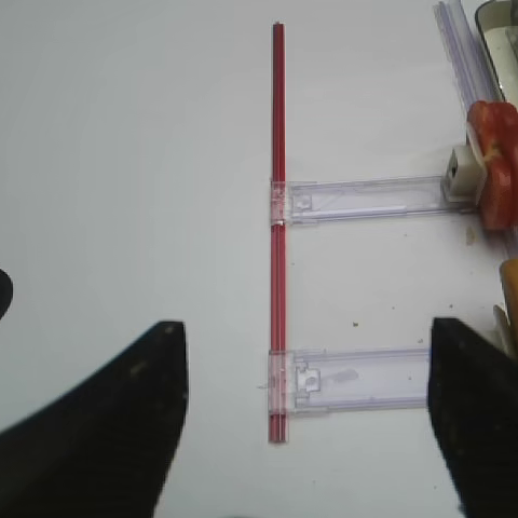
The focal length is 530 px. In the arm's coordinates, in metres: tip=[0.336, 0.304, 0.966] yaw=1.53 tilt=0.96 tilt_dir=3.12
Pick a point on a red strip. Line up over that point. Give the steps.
Red strip: at (278, 283)
Going straight down, the gripper lands at: (319, 492)
Error right in the picture ≈ -0.024 m
Error up in the picture ≈ 0.133 m
Picture right, in the arm's axes = (cos(yaw), sin(yaw)) = (cos(1.53), sin(1.53)) = (0.041, 0.999)
Picture up, in the arm's axes = (-sin(yaw), cos(yaw)) = (-0.999, 0.041)
Move = error right · picture right + error up · picture up = -0.024 · (0.041, 0.999) + 0.133 · (-0.999, 0.041) = (-0.134, -0.019) m
New position = tip + move = (0.336, 0.304) + (-0.134, -0.019) = (0.202, 0.285) m
Distance to move = √((-0.134)² + (-0.019)²) = 0.135 m
Already lined up (within 0.02 m)? 0.135 ≥ 0.02, so no
